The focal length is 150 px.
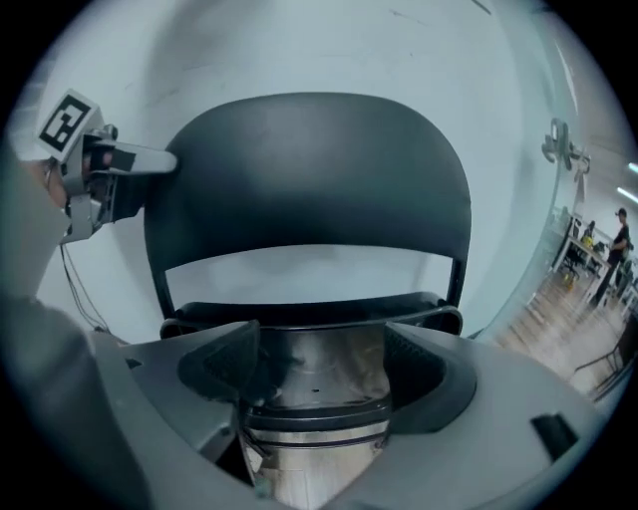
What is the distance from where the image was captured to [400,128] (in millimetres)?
127

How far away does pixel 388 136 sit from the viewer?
130 millimetres

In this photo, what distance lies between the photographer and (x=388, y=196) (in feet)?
0.479

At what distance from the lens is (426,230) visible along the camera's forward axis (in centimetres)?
15.4

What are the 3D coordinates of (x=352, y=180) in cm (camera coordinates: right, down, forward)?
(3.3, -7.3, 14.2)

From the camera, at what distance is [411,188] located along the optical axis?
0.143 meters

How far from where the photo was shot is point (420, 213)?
150 mm

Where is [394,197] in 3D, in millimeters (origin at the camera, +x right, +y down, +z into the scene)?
(79, -59, 146)

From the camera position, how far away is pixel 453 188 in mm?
141

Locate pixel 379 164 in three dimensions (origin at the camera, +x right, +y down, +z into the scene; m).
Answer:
(0.062, -0.091, 0.138)

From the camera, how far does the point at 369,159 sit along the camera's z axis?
0.448ft

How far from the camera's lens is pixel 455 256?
0.161m
